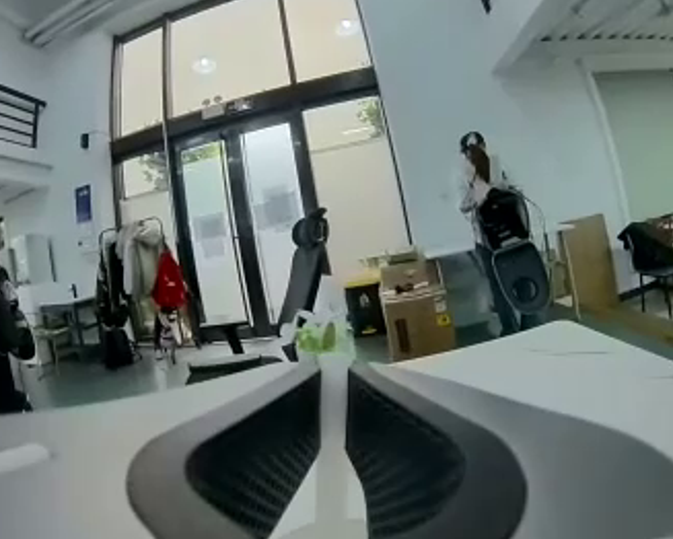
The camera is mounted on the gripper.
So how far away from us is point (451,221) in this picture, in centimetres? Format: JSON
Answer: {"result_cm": 276}
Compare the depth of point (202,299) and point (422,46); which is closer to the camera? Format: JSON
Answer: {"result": "point (422,46)"}
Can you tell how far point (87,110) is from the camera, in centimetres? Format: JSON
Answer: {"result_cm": 306}
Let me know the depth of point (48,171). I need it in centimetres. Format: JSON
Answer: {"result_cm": 322}
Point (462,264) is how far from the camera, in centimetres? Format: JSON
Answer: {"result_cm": 247}
